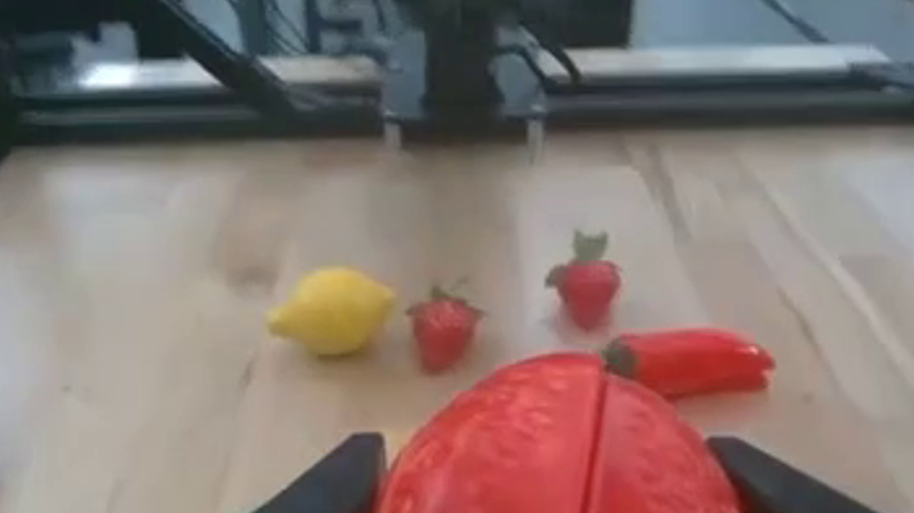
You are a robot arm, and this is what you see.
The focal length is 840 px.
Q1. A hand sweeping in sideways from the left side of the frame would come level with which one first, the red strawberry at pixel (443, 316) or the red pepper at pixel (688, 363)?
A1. The red strawberry.

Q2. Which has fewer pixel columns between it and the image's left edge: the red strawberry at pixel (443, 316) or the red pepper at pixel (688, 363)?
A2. The red strawberry.

